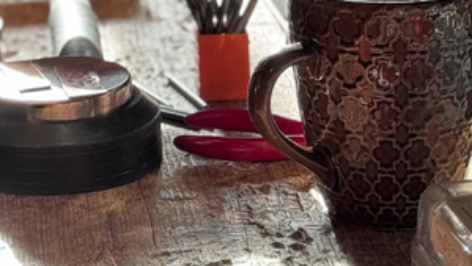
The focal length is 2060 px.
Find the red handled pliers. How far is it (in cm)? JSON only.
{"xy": [228, 142], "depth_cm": 98.7}
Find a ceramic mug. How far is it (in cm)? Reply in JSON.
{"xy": [381, 81], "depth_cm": 88.1}
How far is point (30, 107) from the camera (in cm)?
95.3
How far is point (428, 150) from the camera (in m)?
0.892
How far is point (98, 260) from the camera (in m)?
0.886
